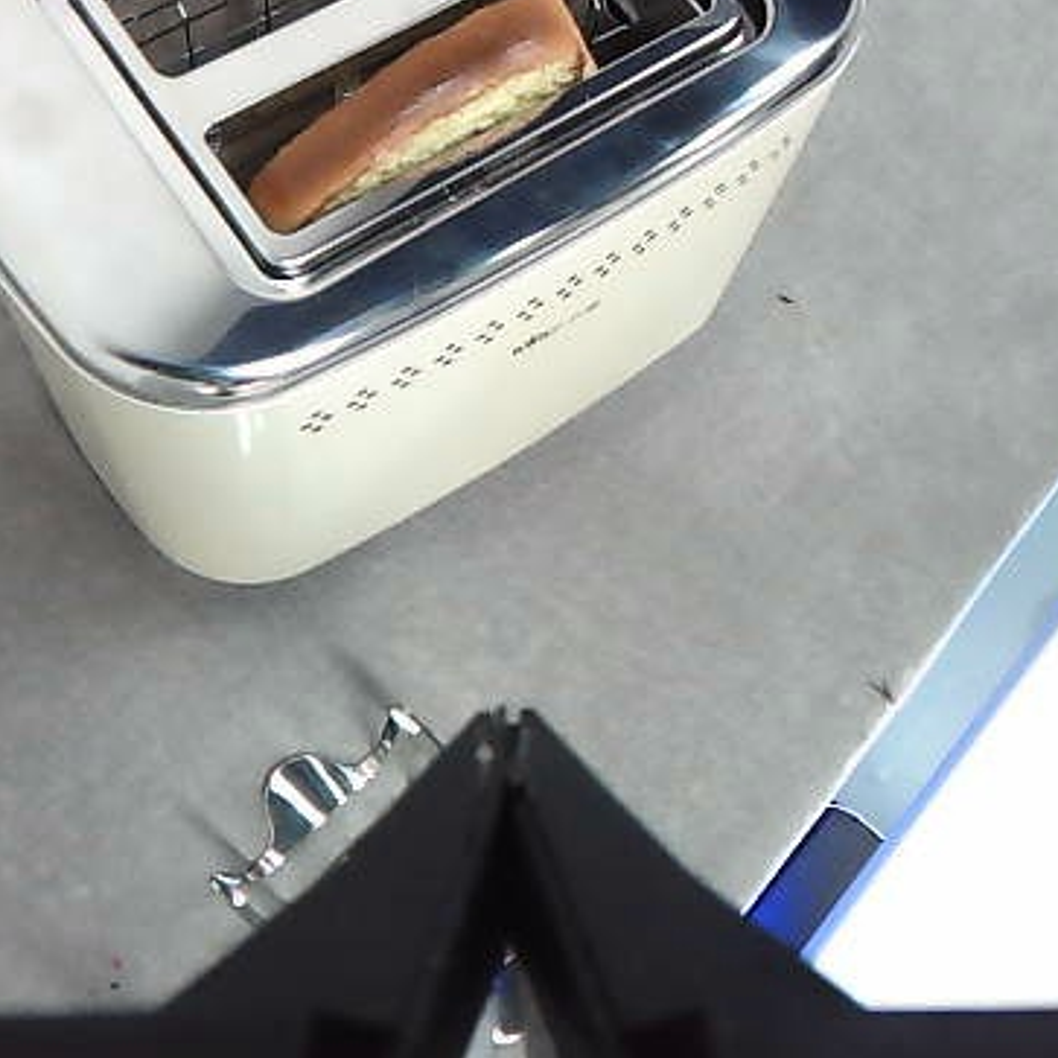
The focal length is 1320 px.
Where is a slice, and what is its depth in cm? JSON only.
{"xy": [426, 100], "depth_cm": 31.2}
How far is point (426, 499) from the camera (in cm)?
46.9
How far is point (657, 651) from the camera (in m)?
0.483
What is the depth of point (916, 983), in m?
0.456
